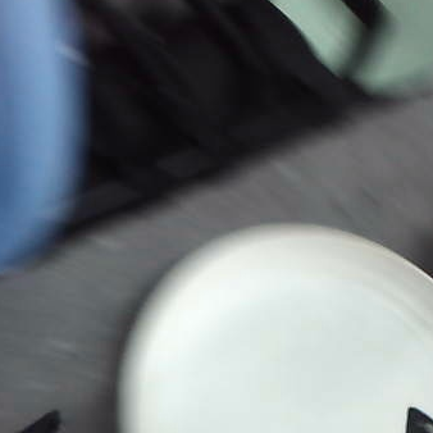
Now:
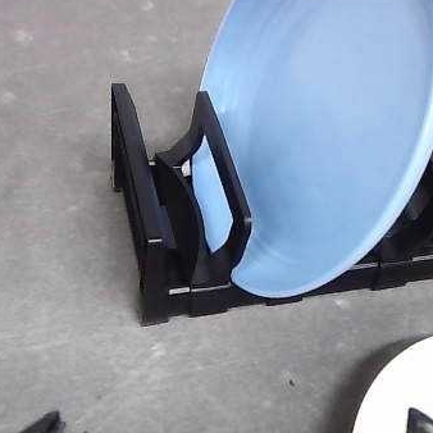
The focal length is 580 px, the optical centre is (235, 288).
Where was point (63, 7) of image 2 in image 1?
out of view
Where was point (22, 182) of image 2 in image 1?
out of view
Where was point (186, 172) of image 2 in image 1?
out of view
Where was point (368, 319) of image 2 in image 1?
[138, 252]
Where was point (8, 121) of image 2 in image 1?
out of view
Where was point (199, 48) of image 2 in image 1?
out of view
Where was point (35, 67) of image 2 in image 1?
out of view
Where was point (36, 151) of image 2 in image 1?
out of view
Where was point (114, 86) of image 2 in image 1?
out of view
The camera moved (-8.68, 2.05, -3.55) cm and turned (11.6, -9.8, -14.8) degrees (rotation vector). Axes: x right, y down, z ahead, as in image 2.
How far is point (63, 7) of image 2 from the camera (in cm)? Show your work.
In image 1: out of view, so can't triangulate
Depth by eye ≈ 50.8 cm
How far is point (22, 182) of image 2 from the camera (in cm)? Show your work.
In image 1: out of view, so can't triangulate
Depth by eye ≈ 39.3 cm
